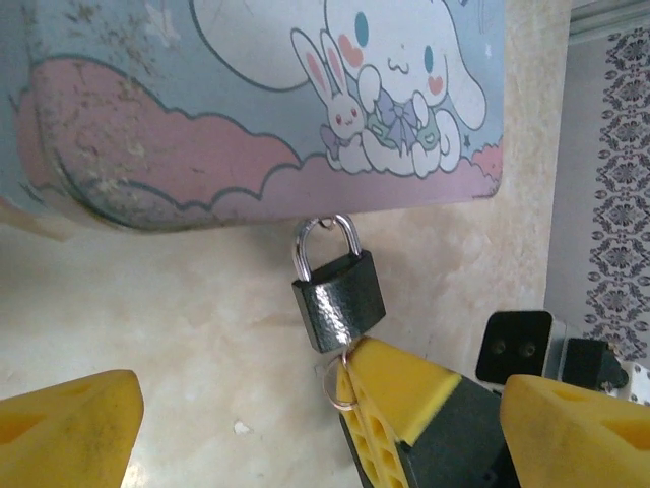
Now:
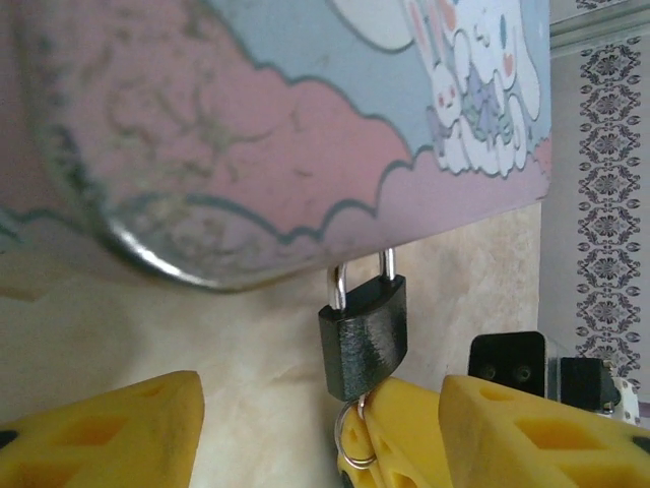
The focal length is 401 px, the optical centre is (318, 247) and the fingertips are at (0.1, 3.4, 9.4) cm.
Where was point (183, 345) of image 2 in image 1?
[175, 285]
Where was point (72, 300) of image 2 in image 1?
[90, 243]
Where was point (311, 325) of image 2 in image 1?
[287, 285]
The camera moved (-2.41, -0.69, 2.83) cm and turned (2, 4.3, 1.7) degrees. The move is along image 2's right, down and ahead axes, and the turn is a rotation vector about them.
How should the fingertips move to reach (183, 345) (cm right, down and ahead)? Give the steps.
Match in image 1: (175, 285)
Lens distortion: small
Corrected for the turn = (175, 285) rotated by (-2, -4.3, -1.7) degrees = (141, 305)
Shift in x = 141 - 183 = -42 px
Pixels from centre = 141 - 318 = -177 px
Depth = (focal length * move right - pixels from centre * move ahead) / shift = (401 * (-2.41) - (-177) * 2.83) / (-42) = (-966.41 - (-500.91)) / (-42) = -465.5 / (-42) = 11.1 cm
Right of the camera = (x - centre x) * depth / focal length = (183 - 318) * 11.1 / 401 = -3.7 cm
Down from the camera = (y - centre y) * depth / focal length = (345 - 247) * 11.1 / 401 = 2.7 cm
From the fingertips = (right, down, depth) - fingertips = (-3.7, 2.7, 11.1) - (0.1, 3.4, 9.4) = (-3.8, -0.7, 1.7) cm
Would closing now pinch that exact spot? no
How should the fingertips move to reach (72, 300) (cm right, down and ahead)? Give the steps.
Match in image 1: (90, 243)
Lens distortion: small
Corrected for the turn = (90, 243) rotated by (-2, -4.3, -1.7) degrees = (48, 265)
Shift in y = 265 - 300 = -35 px
Pixels from centre = 265 - 247 = 18 px
Depth = (focal length * move down - pixels from centre * move ahead) / shift = (401 * (-0.69) - 18 * 2.83) / (-35) = (-276.69 - 50.94) / (-35) = -327.63 / (-35) = 9.4 cm
Right of the camera = (x - centre x) * depth / focal length = (72 - 318) * 9.4 / 401 = -5.8 cm
Down from the camera = (y - centre y) * depth / focal length = (300 - 247) * 9.4 / 401 = 1.2 cm
From the fingertips = (right, down, depth) - fingertips = (-5.8, 1.2, 9.4) - (0.1, 3.4, 9.4) = (-5.9, -2.2, 0.0) cm
Would closing now pinch that exact spot? no
